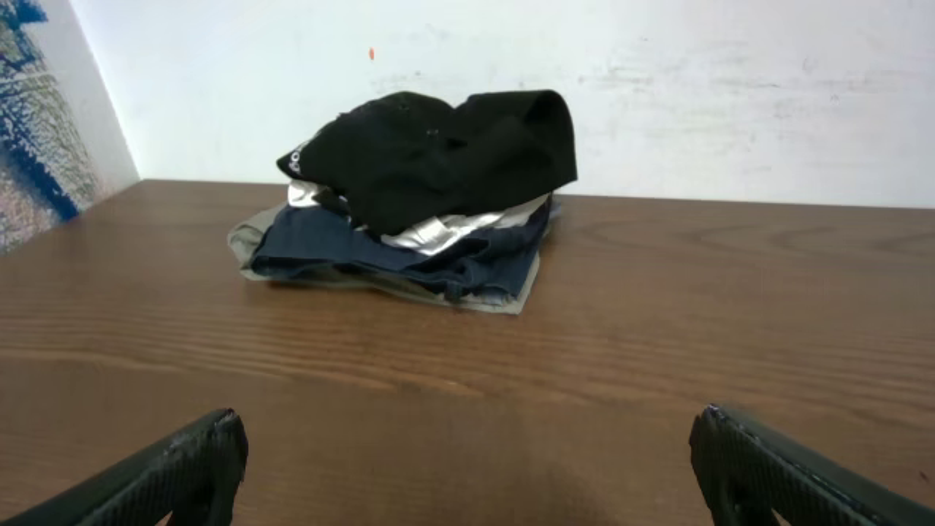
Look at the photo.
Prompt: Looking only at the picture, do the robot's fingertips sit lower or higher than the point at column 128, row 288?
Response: The robot's fingertips are lower in the picture.

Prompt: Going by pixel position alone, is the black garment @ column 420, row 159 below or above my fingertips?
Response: The black garment @ column 420, row 159 appears above the fingertips in the picture.

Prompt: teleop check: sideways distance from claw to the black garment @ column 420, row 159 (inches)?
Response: Should be 1.6 inches to the left.

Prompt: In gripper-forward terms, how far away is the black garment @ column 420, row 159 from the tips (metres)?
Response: That'd be 0.305 metres.

